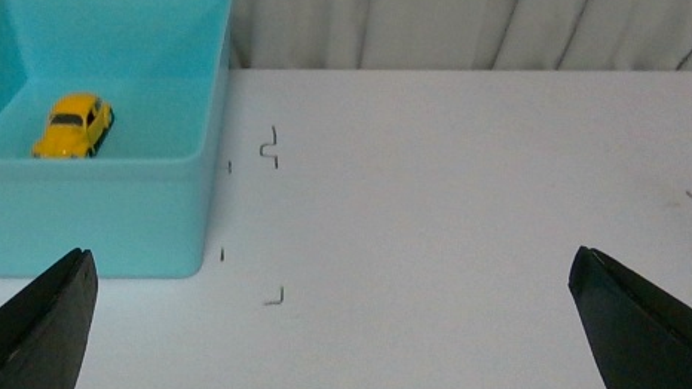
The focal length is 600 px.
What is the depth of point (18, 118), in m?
0.584
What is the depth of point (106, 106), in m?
0.546
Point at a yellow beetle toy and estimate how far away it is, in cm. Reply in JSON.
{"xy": [73, 128], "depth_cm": 49.7}
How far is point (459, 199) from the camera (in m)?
0.509
